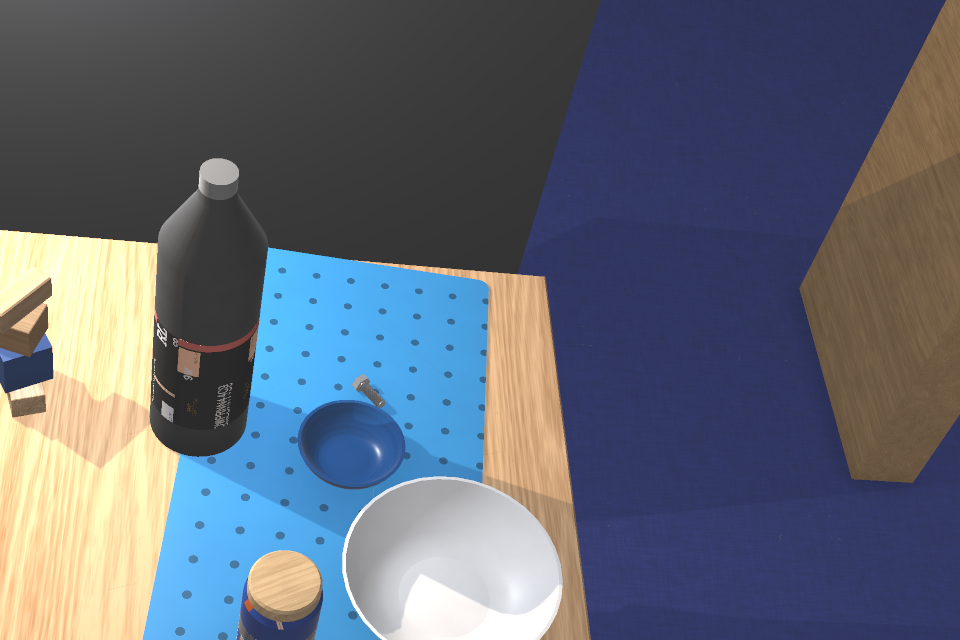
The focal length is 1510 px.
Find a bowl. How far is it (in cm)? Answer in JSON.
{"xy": [451, 564], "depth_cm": 132.9}
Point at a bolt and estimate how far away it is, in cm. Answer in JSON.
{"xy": [368, 390], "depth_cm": 143.2}
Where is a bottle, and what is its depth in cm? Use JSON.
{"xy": [206, 316], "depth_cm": 121.9}
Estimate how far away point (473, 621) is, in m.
1.295
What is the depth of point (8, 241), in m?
1.489
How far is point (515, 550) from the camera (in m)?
1.330
